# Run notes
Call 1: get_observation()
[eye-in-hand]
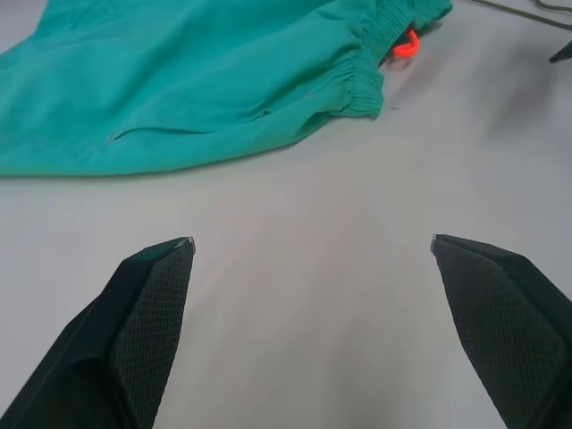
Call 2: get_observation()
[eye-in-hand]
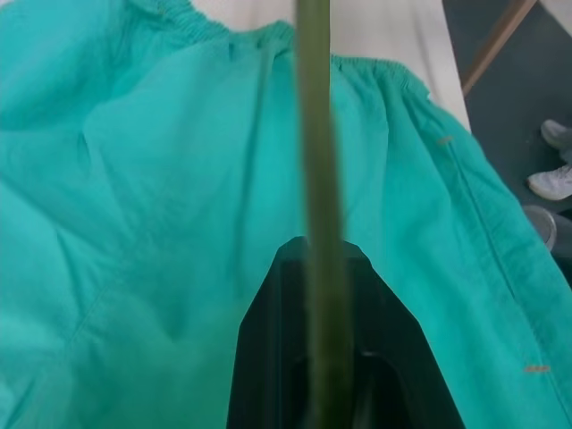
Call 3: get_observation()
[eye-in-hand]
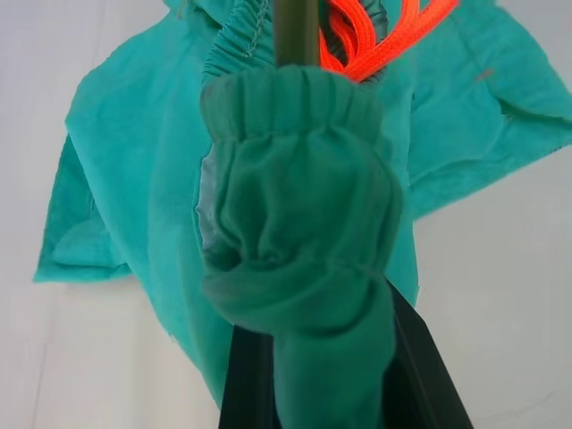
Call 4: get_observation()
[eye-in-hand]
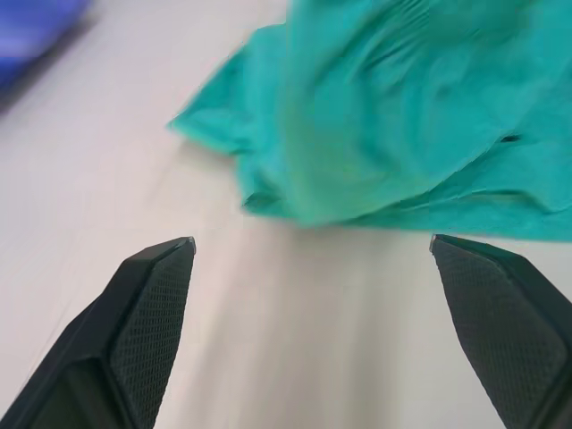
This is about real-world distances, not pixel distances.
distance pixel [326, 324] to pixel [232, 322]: 5 centimetres
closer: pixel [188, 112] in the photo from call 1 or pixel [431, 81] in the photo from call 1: pixel [188, 112] in the photo from call 1
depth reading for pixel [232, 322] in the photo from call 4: 20 centimetres
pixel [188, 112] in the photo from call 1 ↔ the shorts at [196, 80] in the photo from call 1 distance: 3 centimetres
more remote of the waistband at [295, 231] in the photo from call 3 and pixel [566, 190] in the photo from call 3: pixel [566, 190] in the photo from call 3
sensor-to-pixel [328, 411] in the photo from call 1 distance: 13 centimetres
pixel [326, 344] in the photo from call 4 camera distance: 18 centimetres
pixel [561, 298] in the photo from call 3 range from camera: 15 centimetres
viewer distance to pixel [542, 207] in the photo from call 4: 19 centimetres
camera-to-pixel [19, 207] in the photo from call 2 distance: 15 centimetres
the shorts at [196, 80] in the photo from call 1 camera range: 24 centimetres
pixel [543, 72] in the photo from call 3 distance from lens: 16 centimetres
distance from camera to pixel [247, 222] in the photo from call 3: 6 centimetres
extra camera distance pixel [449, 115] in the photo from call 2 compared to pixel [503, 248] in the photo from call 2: 3 centimetres
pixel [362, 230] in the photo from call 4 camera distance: 21 centimetres
